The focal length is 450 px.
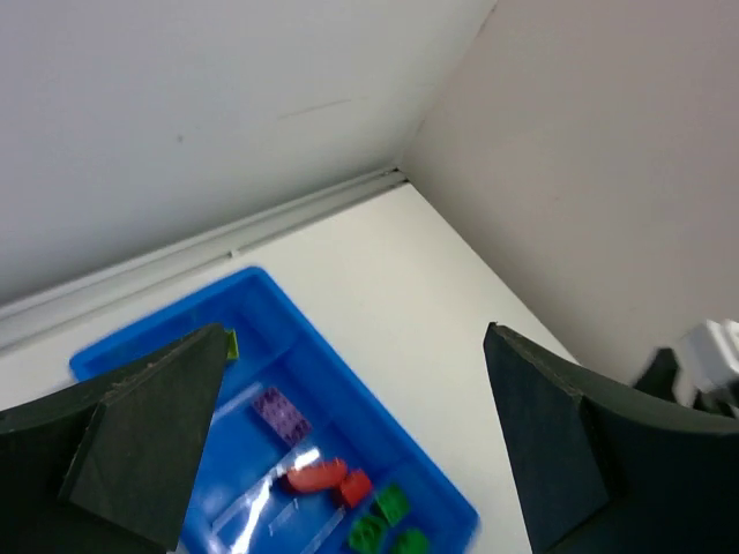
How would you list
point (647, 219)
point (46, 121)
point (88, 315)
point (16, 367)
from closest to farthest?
1. point (46, 121)
2. point (16, 367)
3. point (88, 315)
4. point (647, 219)

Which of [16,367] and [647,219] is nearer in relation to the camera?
[16,367]

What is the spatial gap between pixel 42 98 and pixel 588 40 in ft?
2.156

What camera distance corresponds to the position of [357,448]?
1.626ft

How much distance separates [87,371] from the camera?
35.5cm

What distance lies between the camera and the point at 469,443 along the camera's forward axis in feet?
1.892

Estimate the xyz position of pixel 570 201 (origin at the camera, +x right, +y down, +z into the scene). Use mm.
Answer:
(322, -124, 735)

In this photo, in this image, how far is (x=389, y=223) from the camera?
0.750 metres

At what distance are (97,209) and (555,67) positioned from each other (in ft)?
2.102

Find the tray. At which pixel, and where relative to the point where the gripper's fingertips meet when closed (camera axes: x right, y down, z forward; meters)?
(341, 374), offset (-0.026, 0.080, 0.309)

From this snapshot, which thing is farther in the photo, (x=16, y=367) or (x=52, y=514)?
(x=16, y=367)

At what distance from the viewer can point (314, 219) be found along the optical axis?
2.269 ft

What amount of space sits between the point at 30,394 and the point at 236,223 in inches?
12.24

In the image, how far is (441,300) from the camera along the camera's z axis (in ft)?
2.301

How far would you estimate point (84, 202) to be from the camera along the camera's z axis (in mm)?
428

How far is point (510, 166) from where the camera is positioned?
0.774 meters

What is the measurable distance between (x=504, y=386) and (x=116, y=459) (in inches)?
3.81

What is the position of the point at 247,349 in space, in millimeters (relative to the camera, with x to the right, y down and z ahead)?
(-141, 80, 506)
